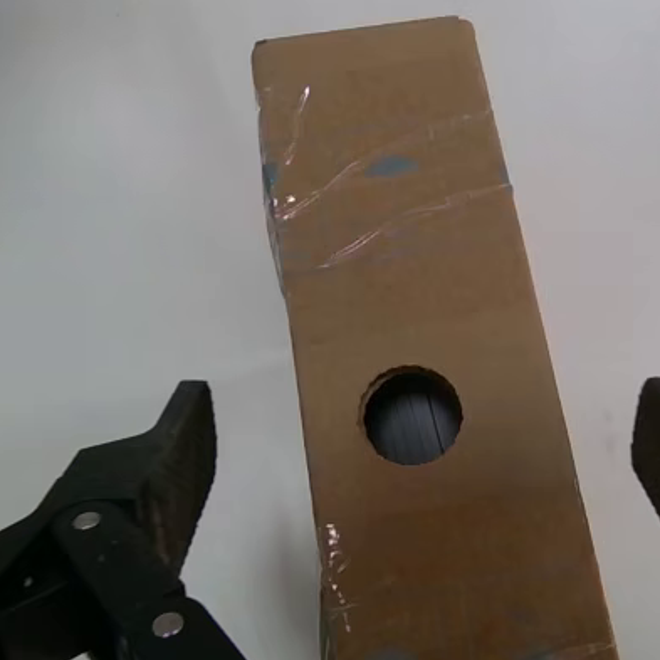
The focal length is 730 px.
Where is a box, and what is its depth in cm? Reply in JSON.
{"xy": [464, 622], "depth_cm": 13.2}
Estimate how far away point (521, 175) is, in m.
0.433
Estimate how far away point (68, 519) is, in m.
0.105
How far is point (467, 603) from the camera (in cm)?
13.2
